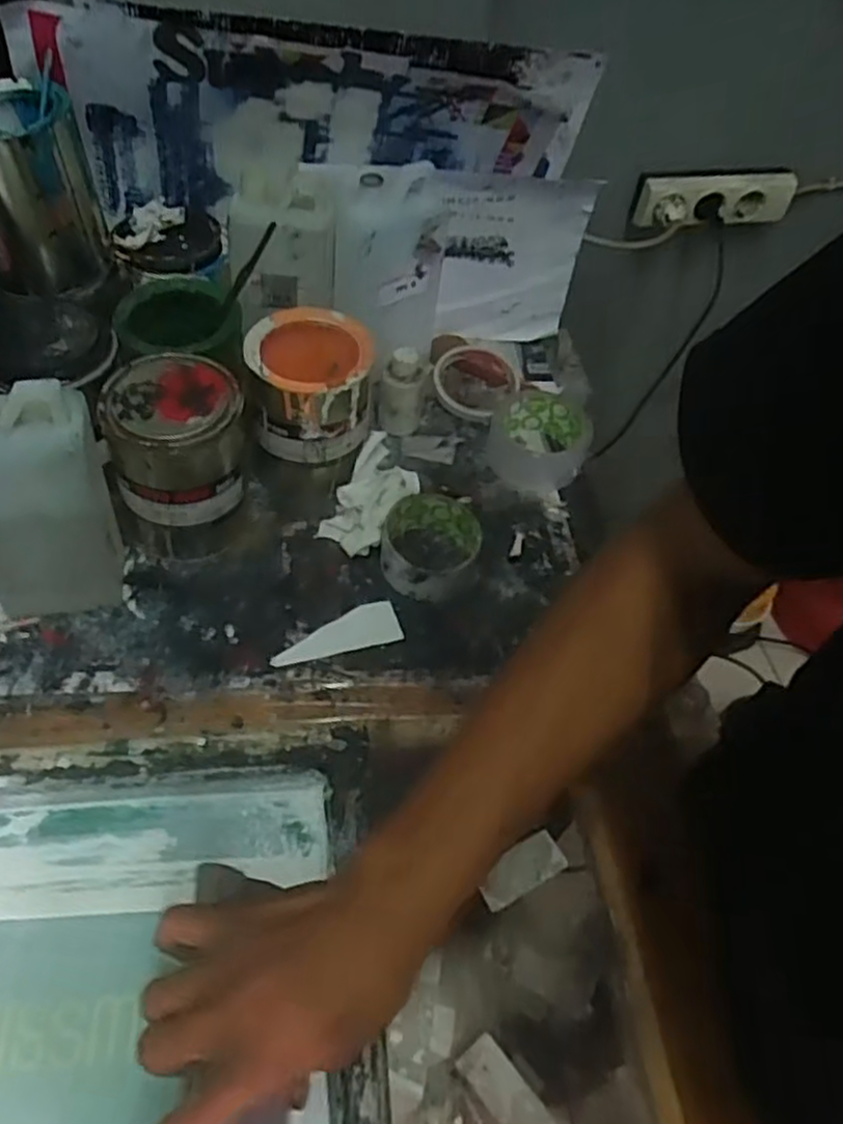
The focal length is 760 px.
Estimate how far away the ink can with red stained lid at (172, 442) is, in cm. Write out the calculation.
Endpoints: (172, 353), (172, 555)
Physical span ≈ 17.0 cm
Apparent span = 555 - 353 = 202 px
Distance = focal length × physical span / apparent span = 760 × 17.0 / 202 = 64.0 cm
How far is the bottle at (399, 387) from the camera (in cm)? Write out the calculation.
Endpoints: (406, 347), (395, 436)
Physical span ≈ 8.6 cm
Apparent span = √((406 - 395)² + (436 - 347)²) = 90 px
Distance = focal length × physical span / apparent span = 760 × 8.6 / 90 = 72.6 cm
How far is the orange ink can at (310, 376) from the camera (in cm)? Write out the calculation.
Endpoints: (311, 307), (311, 466)
Physical span ≈ 14.0 cm
Apparent span = 466 - 307 = 159 px
Distance = focal length × physical span / apparent span = 760 × 14.0 / 159 = 66.9 cm
